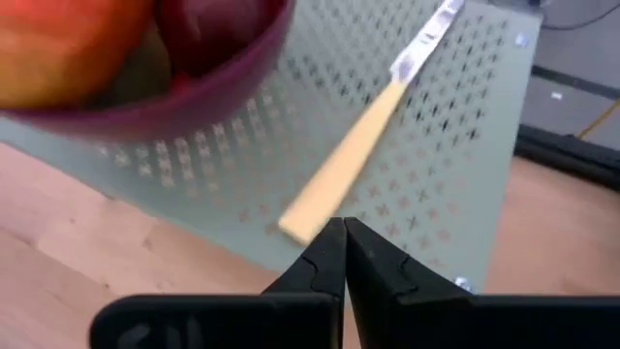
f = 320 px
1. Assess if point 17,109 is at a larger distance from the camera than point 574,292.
No.
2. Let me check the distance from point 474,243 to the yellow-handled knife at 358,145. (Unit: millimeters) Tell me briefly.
Looks like 74 mm.
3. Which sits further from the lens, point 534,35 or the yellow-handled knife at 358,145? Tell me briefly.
It would be point 534,35.
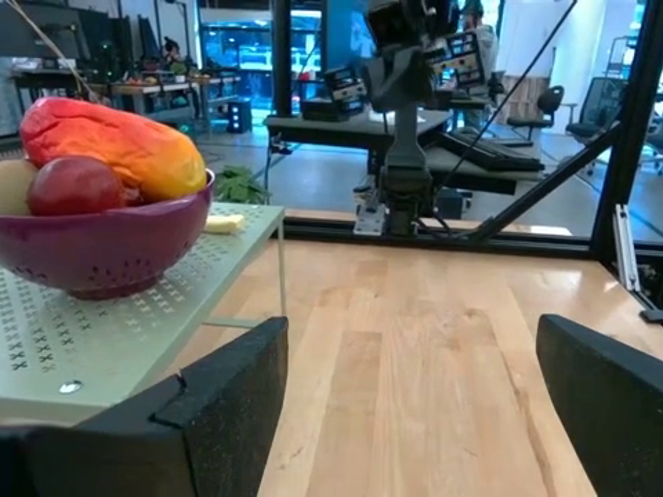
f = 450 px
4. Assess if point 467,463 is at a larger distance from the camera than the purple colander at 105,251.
Yes.
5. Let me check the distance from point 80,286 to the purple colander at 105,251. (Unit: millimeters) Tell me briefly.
Looks like 34 mm.
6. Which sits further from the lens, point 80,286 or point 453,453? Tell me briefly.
It would be point 453,453.
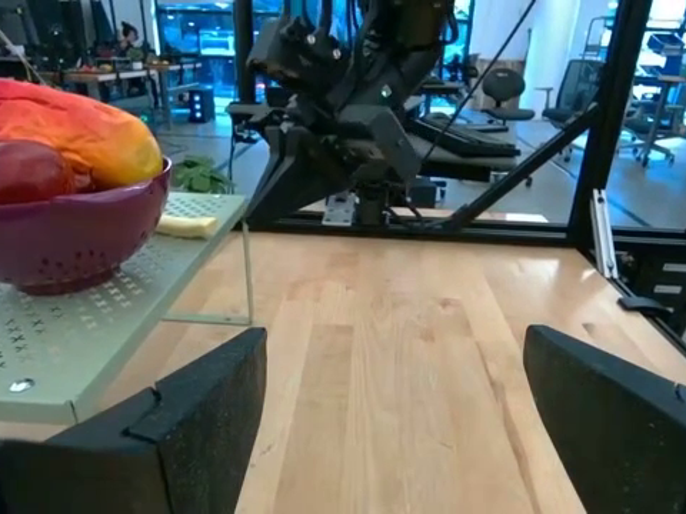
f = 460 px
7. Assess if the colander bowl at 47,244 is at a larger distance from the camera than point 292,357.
No.
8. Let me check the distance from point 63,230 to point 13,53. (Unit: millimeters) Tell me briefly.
Looks like 5167 mm.
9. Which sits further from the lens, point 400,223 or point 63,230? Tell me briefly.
It would be point 400,223.
